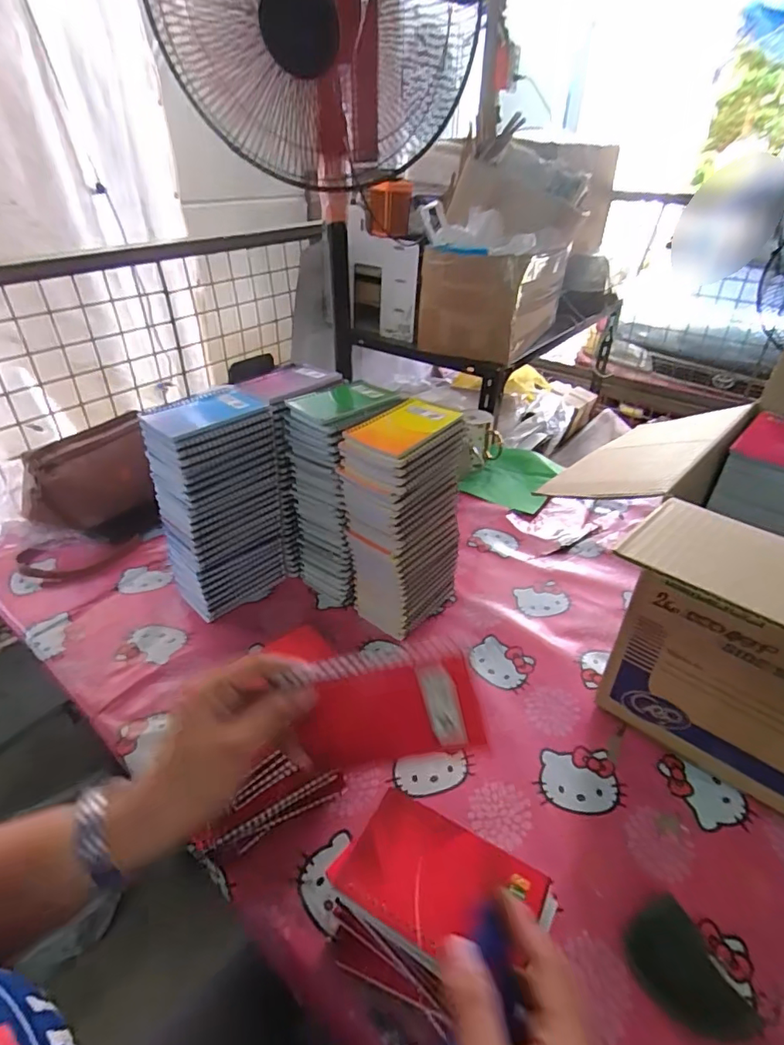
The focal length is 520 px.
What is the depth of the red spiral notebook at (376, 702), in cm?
35.7
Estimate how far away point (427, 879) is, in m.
0.359
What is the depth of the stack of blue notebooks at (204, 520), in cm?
71.5
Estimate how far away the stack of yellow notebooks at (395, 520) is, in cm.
69.4
